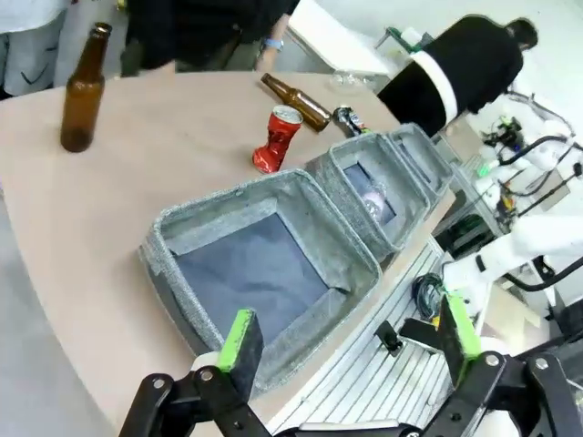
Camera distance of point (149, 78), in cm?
55.3 centimetres.
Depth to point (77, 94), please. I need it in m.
0.316 metres.
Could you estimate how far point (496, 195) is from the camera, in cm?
185.0 centimetres.
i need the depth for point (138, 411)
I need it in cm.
7.8 centimetres.
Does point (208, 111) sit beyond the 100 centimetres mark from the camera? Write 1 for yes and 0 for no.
0
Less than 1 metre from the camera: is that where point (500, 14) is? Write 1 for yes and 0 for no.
0
